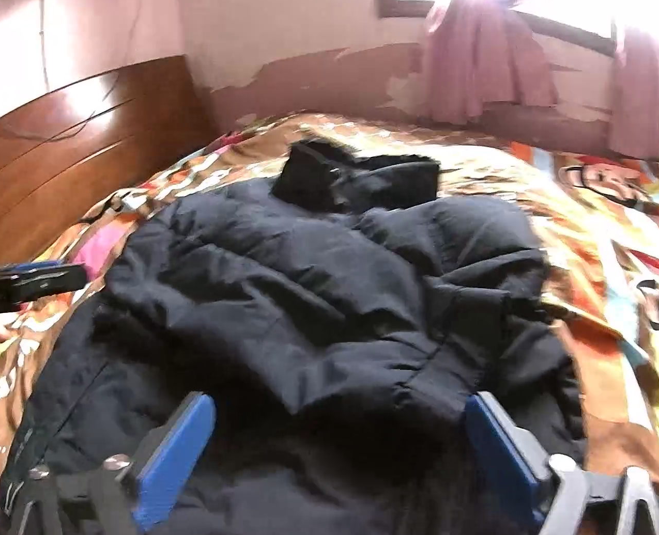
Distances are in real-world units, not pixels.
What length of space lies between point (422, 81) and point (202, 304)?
1163 millimetres

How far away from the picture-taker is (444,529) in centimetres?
14.1

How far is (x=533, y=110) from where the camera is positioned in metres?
0.874

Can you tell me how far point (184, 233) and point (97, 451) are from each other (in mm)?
271

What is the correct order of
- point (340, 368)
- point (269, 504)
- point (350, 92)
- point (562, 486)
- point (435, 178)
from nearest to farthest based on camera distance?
point (562, 486) < point (269, 504) < point (340, 368) < point (435, 178) < point (350, 92)

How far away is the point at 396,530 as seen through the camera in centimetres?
14.6

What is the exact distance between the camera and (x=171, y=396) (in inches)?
9.46

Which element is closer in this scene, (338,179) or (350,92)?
(338,179)

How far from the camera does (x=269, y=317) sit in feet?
0.806

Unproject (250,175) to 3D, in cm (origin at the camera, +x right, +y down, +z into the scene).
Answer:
(-17.1, -20.3, 66.7)

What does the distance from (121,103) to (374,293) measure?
49.00 inches

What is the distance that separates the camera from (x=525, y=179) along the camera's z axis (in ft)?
1.529

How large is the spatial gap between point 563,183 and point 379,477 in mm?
898

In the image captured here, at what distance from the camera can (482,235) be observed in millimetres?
280

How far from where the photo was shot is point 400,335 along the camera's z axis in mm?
233

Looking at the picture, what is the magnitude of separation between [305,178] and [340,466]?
40.2 centimetres

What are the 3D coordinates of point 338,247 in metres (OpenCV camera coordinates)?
(0.008, -0.019, 0.307)

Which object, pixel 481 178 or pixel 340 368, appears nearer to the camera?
pixel 340 368

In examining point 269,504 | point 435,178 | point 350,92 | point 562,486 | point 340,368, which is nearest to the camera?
point 562,486

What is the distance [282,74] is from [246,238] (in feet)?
3.917

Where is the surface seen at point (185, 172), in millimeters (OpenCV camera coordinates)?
(-425, -294, 863)

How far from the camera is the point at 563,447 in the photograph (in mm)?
154

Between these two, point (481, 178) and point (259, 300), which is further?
point (481, 178)
